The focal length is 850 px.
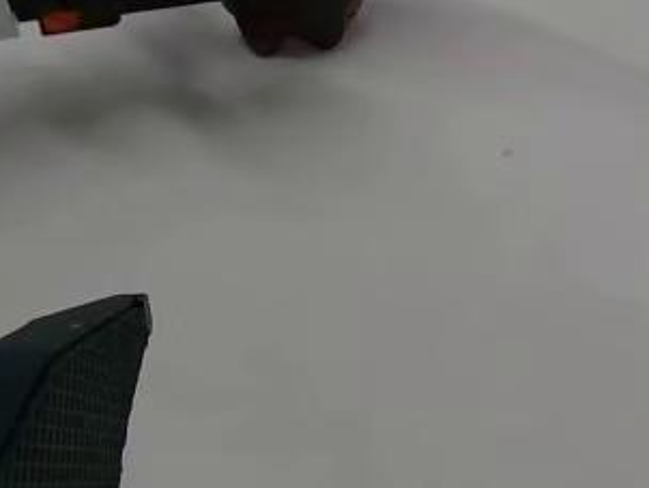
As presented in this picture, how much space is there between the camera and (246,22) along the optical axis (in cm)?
33.4

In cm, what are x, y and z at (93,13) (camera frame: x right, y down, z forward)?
(-8.2, -8.1, 30.2)

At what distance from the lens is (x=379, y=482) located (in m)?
0.203

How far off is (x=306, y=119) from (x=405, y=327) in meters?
0.108

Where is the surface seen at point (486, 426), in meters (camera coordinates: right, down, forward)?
(0.040, 0.046, 0.210)

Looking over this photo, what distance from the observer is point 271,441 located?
0.705 feet

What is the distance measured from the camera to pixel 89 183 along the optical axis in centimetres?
30.1

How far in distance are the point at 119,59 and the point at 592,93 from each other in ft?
0.631

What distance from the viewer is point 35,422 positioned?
0.233 ft

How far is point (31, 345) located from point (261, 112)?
0.248 m

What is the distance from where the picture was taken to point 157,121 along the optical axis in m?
0.323

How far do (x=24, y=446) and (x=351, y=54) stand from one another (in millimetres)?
290

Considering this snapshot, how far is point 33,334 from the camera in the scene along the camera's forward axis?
8.3 centimetres

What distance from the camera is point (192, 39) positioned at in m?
0.362

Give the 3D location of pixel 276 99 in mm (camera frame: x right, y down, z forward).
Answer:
(-18, -55, 324)

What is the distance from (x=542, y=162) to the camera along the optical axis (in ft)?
0.921
